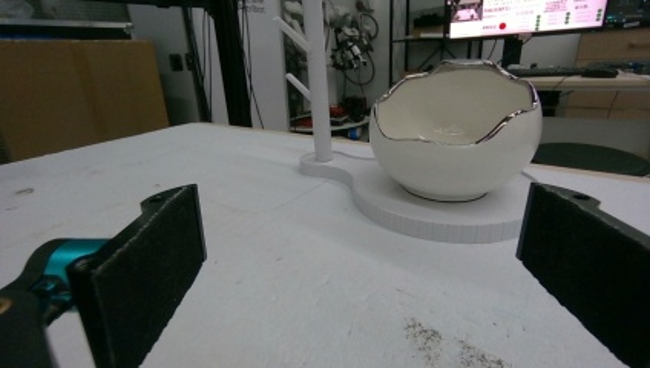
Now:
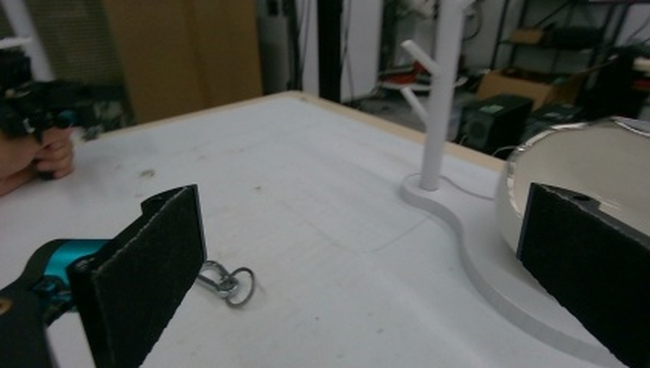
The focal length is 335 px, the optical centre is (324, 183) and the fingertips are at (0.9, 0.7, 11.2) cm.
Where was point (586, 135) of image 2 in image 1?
[430, 80]
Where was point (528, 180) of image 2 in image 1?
[397, 125]
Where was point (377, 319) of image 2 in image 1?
[276, 252]
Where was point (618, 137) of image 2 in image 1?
[453, 76]
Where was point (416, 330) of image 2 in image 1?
[313, 252]
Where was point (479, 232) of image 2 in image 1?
[367, 178]
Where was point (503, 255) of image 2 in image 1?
[390, 189]
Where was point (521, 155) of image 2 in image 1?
[386, 100]
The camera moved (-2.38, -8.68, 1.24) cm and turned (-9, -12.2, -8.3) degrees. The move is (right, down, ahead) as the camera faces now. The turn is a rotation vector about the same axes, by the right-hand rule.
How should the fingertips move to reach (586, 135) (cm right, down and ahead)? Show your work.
Same point in image 1: (430, 80)
Lens distortion: small
Corrected for the turn = (430, 80) rotated by (9, 12.2, 8.3) degrees = (547, 30)
Parallax in y = 30 - 135 = -105 px
Pixels from centre = 30 - 183 = -153 px
Depth = (focal length * move down - pixels from centre * move ahead) / parallax = (335 * (-8.68) - (-153) * 1.24) / (-105) = (-2907.8 - (-189.72)) / (-105) = -2718.08 / (-105) = 25.9 cm
Right of the camera ~ 20.5 cm
Down from the camera ~ -3.8 cm
From the fingertips = (right, down, depth) - fingertips = (20.5, -3.8, 25.9) - (0.9, 0.7, 11.2) = (19.6, -4.5, 14.7) cm
If I closed now, would that point be between the fingertips? no
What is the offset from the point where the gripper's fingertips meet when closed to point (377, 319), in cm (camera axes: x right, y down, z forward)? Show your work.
Same point in image 1: (276, 252)
Lens distortion: small
Corrected for the turn = (276, 252) rotated by (9, 12.2, 8.3) degrees = (342, 196)
Parallax in y = 196 - 319 = -123 px
Pixels from centre = 196 - 183 = 13 px
Depth = (focal length * move down - pixels from centre * move ahead) / parallax = (335 * (-8.68) - 13 * 1.24) / (-123) = (-2907.8 - 16.12) / (-123) = -2923.92 / (-123) = 23.8 cm
Right of the camera = (x - centre x) * depth / focal length = (377 - 324) * 23.8 / 335 = 3.8 cm
Down from the camera = (y - centre y) * depth / focal length = (319 - 183) * 23.8 / 335 = 9.7 cm
From the fingertips = (right, down, depth) - fingertips = (3.8, 9.7, 23.8) - (0.9, 0.7, 11.2) = (2.9, 9.0, 12.6) cm
If I closed now, would that point be between the fingertips? no
